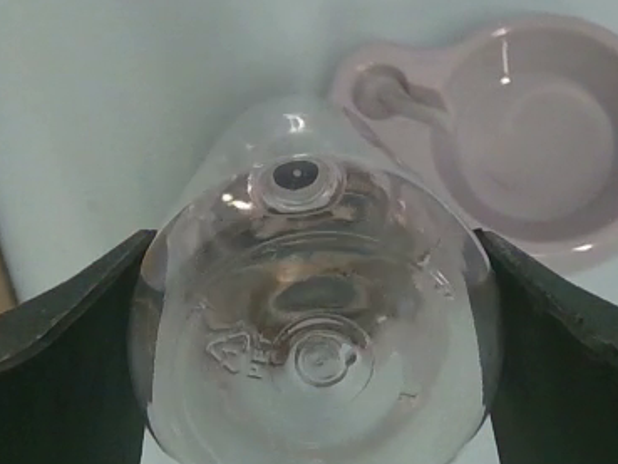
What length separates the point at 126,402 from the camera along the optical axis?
0.388ft

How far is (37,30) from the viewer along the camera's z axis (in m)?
0.48

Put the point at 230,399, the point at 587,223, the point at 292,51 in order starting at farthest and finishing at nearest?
1. the point at 292,51
2. the point at 587,223
3. the point at 230,399

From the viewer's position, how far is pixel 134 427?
0.410ft

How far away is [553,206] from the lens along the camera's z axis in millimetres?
382

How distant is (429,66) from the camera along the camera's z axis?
1.203ft

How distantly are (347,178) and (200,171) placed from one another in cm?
33.2

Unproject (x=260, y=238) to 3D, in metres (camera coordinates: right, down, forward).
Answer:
(-0.008, 0.001, 0.113)

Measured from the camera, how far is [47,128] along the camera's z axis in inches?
18.70

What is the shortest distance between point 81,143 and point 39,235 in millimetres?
71

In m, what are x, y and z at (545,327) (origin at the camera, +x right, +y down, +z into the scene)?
(0.035, 0.014, 0.099)

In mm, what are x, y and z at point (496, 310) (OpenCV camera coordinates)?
(34, 14, 120)

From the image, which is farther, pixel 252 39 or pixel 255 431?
pixel 252 39

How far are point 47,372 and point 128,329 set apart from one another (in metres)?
0.03

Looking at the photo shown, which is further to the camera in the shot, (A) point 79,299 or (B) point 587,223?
(B) point 587,223

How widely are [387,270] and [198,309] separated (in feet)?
0.11

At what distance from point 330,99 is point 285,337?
11.21 inches

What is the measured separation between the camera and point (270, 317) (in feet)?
0.37

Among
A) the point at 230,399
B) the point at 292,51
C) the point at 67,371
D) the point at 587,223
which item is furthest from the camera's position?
the point at 292,51

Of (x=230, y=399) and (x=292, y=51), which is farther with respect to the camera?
(x=292, y=51)

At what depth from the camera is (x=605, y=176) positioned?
14.60 inches

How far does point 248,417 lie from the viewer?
0.376ft

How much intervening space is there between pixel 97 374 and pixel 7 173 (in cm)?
42.4
